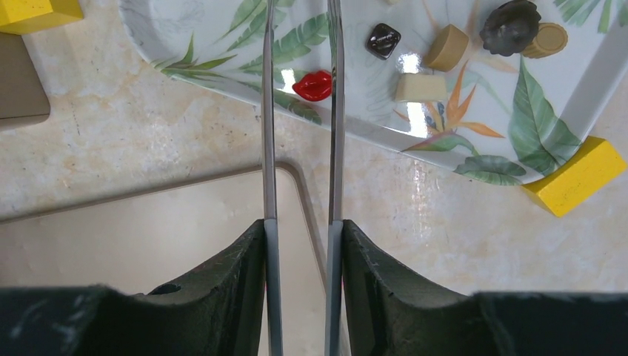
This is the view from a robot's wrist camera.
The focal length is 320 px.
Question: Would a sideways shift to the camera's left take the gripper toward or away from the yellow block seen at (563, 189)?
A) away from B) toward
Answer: A

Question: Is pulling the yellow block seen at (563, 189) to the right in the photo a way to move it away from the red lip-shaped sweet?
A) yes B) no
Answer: A

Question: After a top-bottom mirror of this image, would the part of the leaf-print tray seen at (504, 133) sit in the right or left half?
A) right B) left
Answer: A

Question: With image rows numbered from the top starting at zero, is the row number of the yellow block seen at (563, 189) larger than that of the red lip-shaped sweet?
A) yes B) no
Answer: A

